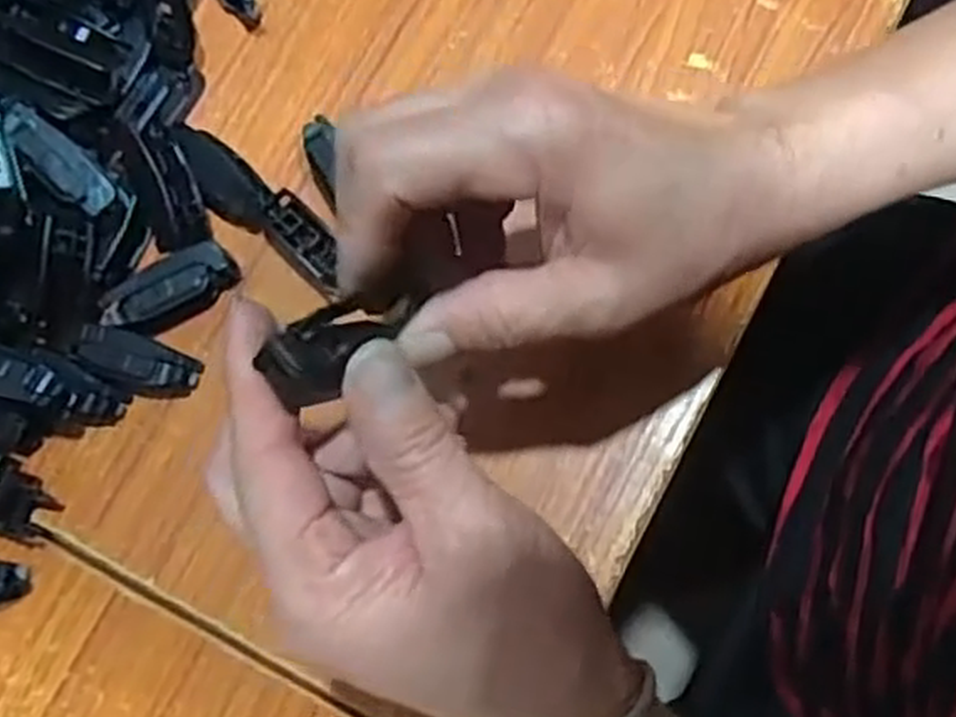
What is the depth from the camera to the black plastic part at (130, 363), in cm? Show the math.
Opposite edges: (80, 339), (192, 390)
Physical size parallel to the image plane: about 4.6 cm
Size in pixels = sqrt((192 - 80)^2 + (390 - 339)^2) = 123 px
Focal length: about 950 px
Depth = focal length * physical size / size in pixels = 950 * 4.6 / 123 = 35.5 cm
